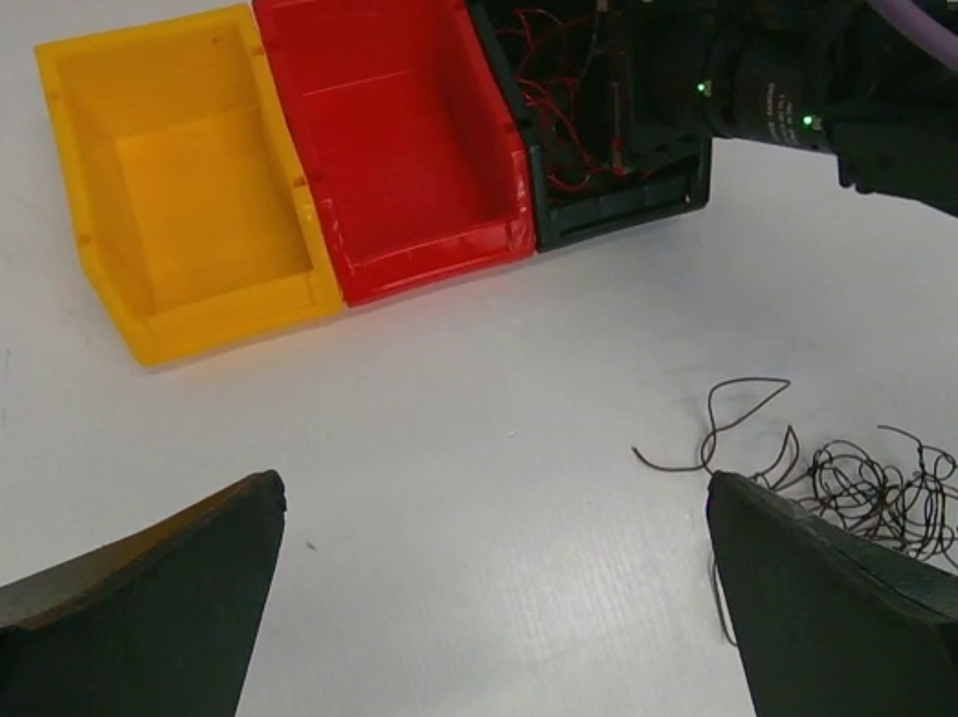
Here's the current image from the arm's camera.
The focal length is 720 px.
> how wide the yellow bin located at [186, 193] is, in inches?
4.7 inches
> How long does the yellow bin located at [186, 193] measure from end to end, in inches?
7.4 inches
> What is the Euclidean distance between the yellow bin located at [186, 193] and the black bin located at [626, 202], in inches?
11.0 inches
